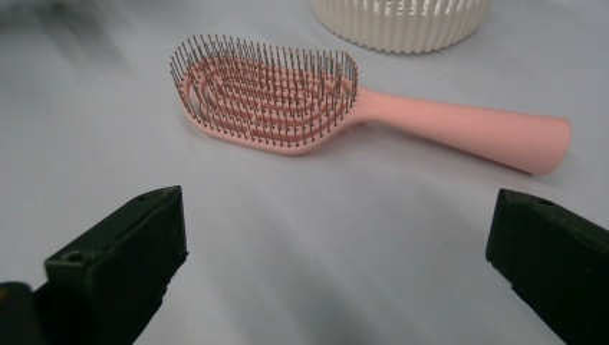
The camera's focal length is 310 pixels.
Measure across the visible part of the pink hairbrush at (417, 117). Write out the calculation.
Real size ≈ 23.0 cm
Opposite edges: (176, 85), (568, 137)
Apparent size = √((568 - 176)² + (137 - 85)²) = 395 px
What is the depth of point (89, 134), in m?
0.216
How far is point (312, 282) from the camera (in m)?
0.147
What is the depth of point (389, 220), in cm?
16.1
